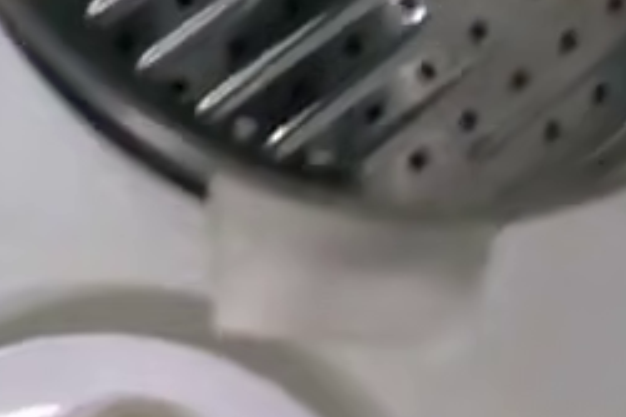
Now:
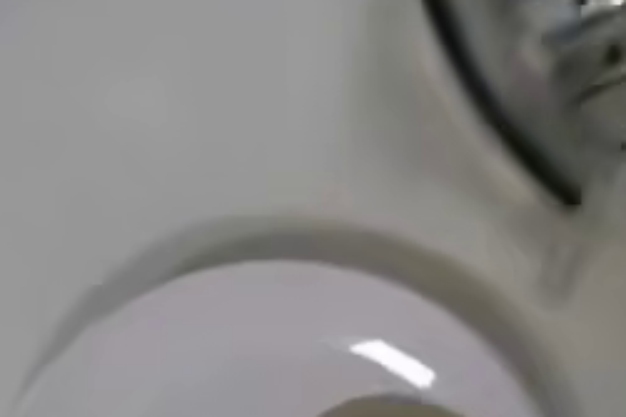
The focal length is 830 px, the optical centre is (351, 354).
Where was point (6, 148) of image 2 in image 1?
out of view
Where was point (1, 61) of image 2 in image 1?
out of view
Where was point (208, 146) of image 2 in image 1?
out of view
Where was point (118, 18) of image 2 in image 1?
out of view
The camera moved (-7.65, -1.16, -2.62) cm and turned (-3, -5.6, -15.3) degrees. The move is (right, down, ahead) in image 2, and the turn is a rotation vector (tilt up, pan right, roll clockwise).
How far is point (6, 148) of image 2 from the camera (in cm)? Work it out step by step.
Same point in image 1: out of view, so can't triangulate
Depth by eye ~ 42.3 cm
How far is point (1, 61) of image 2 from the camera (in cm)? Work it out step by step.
Same point in image 1: out of view, so can't triangulate
Depth by eye ~ 42.0 cm
